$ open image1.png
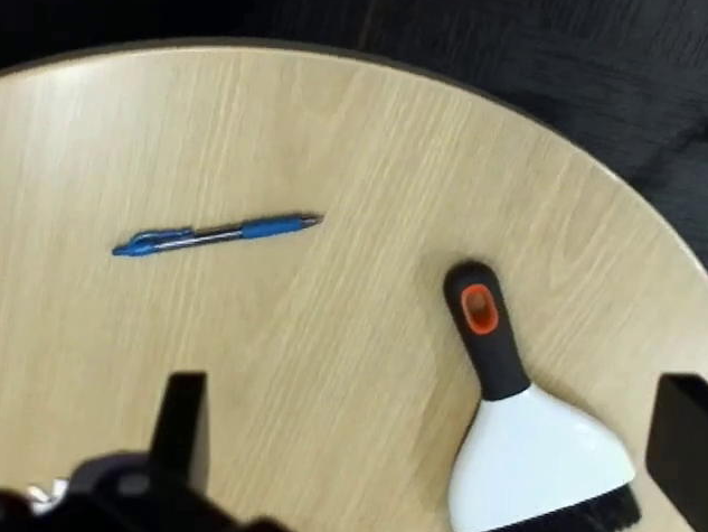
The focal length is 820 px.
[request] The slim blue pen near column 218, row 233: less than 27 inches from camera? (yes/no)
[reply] yes
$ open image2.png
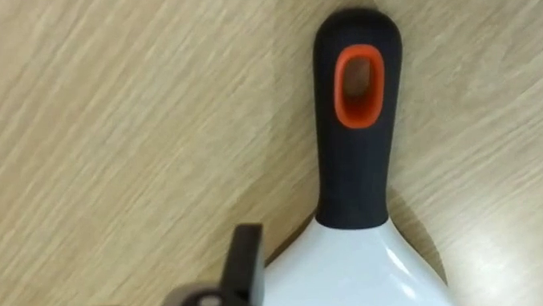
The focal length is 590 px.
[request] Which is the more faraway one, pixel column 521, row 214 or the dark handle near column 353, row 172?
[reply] pixel column 521, row 214
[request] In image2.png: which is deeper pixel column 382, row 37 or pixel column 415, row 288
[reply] pixel column 415, row 288
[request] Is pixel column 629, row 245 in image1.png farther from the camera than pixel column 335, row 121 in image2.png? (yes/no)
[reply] yes
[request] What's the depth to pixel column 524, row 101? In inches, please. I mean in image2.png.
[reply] 10.7
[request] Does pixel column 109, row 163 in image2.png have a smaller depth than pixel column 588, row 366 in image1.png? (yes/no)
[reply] yes
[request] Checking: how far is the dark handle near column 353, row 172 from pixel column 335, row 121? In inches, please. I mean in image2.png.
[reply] 1.0
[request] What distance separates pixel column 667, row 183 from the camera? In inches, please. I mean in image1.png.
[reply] 51.9
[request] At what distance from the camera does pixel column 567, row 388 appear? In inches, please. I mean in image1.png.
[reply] 25.2
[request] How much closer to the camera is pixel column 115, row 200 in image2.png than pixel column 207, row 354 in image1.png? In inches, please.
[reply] 10.6
